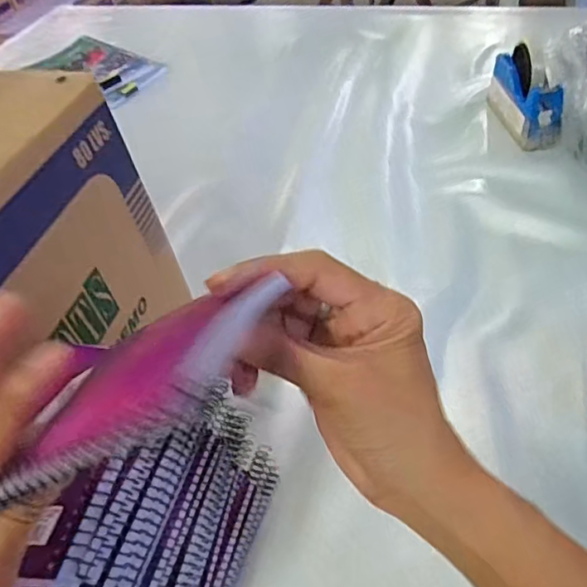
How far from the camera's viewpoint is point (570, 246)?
63.6cm

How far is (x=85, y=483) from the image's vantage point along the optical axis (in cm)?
28.6

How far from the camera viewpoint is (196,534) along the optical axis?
1.243 feet

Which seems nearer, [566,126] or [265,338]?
[265,338]

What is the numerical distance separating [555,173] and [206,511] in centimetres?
64.5

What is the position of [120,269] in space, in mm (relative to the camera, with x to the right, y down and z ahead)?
(-128, -17, 448)

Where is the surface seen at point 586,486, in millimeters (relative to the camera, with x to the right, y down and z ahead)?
(251, 165, 427)

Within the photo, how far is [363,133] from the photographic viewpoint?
935 mm

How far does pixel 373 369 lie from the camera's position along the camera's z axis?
0.716 ft

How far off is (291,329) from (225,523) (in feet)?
0.763

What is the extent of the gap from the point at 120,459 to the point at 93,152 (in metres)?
0.225

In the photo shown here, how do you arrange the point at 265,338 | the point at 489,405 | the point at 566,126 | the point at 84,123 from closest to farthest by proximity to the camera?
the point at 265,338
the point at 84,123
the point at 489,405
the point at 566,126

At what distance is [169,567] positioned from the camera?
346 mm

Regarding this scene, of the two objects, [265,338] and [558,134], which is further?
[558,134]

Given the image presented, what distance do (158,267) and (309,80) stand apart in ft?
2.708

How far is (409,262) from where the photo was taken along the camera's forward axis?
0.626 metres

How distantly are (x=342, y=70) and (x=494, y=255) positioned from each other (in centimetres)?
70.0

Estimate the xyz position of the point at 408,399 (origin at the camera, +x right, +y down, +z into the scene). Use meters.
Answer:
(0.048, 0.044, 0.218)

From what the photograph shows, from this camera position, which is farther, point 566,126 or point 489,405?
point 566,126

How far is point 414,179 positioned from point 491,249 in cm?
14.0

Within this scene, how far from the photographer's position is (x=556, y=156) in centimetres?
76.2

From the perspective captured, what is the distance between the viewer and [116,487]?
292 millimetres

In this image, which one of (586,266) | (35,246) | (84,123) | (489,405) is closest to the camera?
(35,246)
